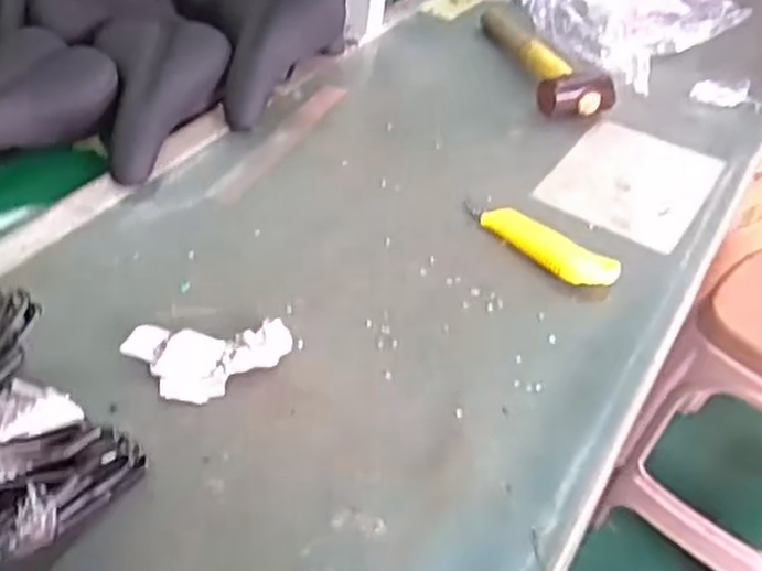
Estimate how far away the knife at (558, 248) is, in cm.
78.6
